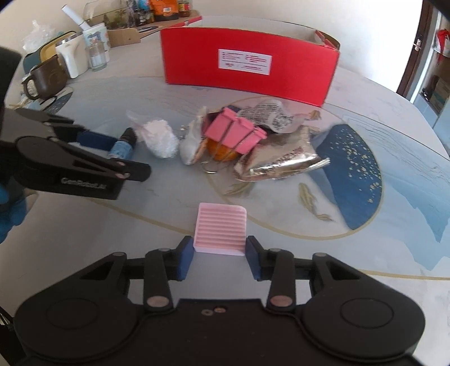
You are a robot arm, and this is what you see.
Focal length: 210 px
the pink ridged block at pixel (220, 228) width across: 4 cm
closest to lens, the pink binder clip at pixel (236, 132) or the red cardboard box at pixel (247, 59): the pink binder clip
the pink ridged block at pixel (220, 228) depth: 16 cm
